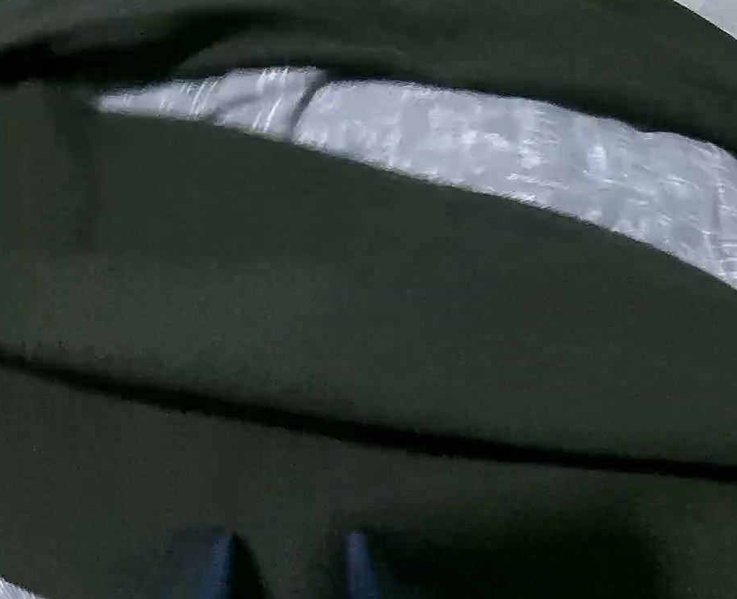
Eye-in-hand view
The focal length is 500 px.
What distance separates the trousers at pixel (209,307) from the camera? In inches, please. 5.2
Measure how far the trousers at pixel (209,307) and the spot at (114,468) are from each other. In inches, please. 2.0
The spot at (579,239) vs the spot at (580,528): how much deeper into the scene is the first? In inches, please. 1.9
